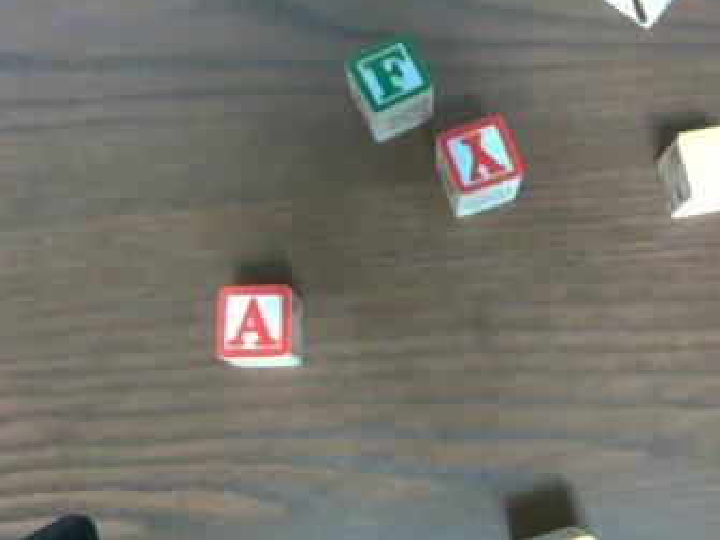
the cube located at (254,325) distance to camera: 292 millimetres.
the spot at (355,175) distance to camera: 337 millimetres.
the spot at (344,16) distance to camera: 357 millimetres.
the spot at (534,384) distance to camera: 305 millimetres.
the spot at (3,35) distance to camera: 371 millimetres.
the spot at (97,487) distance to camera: 313 millimetres.
